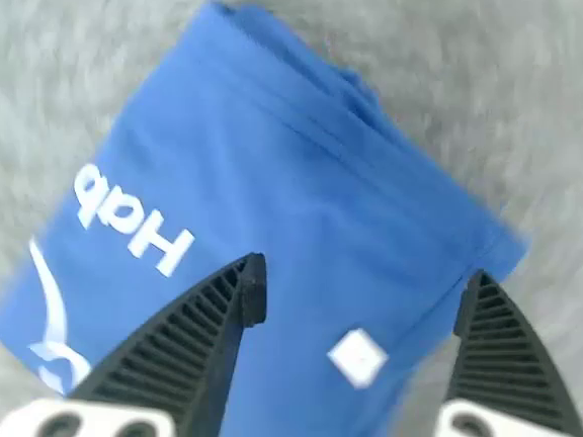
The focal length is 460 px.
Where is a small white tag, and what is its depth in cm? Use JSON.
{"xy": [358, 357], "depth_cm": 18.4}
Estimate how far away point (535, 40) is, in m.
0.19
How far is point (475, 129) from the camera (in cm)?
18.8
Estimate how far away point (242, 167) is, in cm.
18.1
